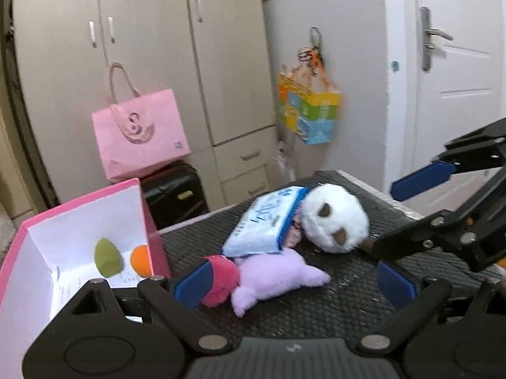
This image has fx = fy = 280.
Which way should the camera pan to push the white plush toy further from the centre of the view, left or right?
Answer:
left
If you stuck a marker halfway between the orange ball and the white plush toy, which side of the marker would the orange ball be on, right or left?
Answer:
left
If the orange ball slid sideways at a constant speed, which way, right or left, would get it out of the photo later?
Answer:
right
